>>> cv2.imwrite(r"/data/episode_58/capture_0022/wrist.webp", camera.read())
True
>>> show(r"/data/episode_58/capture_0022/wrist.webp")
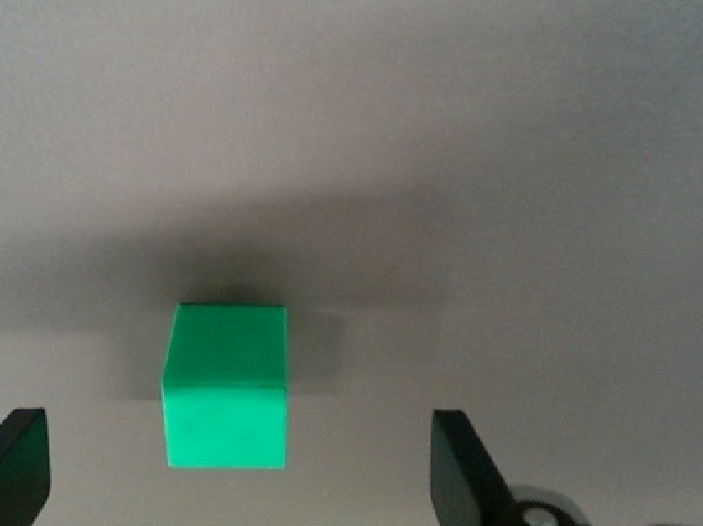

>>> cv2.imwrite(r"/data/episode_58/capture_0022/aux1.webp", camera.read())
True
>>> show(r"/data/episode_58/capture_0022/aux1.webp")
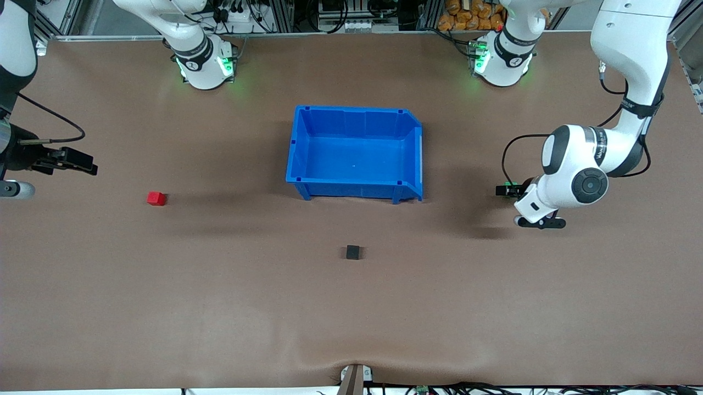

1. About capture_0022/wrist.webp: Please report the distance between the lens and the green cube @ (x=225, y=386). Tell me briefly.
The estimated depth of the green cube @ (x=225, y=386) from the camera is 172 mm.
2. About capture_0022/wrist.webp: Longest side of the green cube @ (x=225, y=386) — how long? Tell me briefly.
Measured along its longest side, the green cube @ (x=225, y=386) is about 47 mm.
